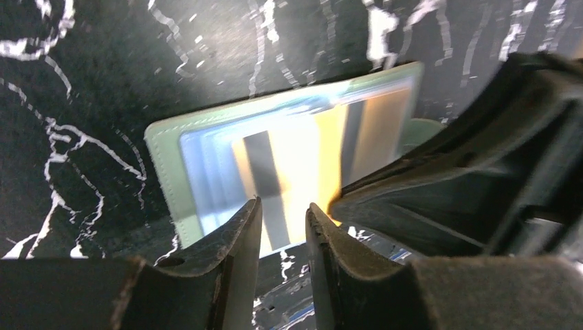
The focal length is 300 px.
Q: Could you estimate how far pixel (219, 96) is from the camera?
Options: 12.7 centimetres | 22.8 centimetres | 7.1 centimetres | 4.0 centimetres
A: 12.7 centimetres
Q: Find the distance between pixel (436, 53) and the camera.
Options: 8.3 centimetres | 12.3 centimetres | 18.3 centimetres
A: 18.3 centimetres
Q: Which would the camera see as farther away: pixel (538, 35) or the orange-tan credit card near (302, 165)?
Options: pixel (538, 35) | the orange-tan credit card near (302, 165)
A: pixel (538, 35)
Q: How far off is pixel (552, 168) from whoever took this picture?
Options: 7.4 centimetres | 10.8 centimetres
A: 10.8 centimetres
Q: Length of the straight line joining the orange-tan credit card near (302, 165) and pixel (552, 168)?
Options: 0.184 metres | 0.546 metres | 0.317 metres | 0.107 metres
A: 0.107 metres
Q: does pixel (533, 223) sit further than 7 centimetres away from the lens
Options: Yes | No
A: Yes
